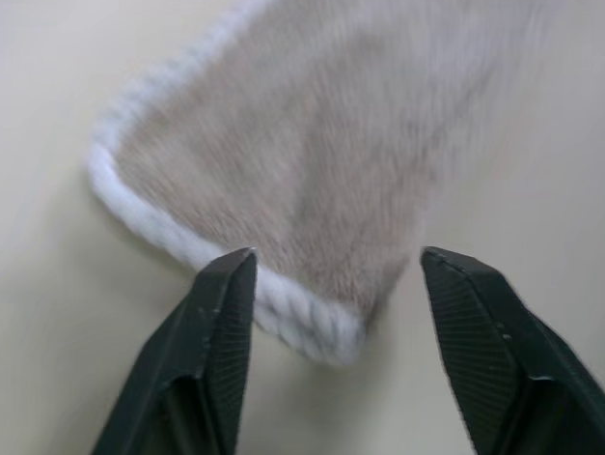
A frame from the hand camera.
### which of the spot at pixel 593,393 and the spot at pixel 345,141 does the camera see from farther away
The spot at pixel 345,141.

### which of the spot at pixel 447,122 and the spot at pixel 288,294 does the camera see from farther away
The spot at pixel 447,122.

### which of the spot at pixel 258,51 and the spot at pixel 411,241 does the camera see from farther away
The spot at pixel 258,51.

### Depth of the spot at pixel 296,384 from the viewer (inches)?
4.2 inches.

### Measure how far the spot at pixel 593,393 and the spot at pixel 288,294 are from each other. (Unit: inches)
2.9 inches.

